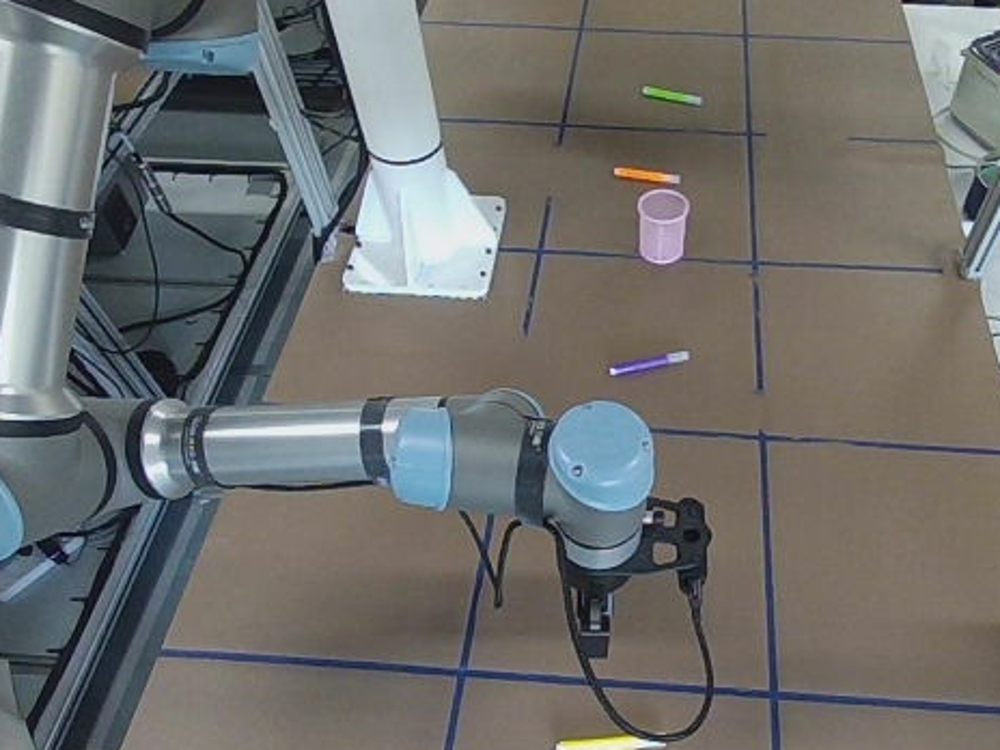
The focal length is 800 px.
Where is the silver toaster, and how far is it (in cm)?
(998, 72), 177.2 cm
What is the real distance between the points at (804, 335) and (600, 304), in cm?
35.9
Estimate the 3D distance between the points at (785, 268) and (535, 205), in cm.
50.0
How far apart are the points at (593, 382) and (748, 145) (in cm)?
73.1
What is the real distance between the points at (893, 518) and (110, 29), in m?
1.043
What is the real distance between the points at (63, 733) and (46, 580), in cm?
37.3
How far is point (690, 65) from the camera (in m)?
1.866
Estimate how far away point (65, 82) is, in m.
0.546
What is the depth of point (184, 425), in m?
0.719
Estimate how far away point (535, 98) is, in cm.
177.8
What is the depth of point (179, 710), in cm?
100.0
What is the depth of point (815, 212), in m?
1.557
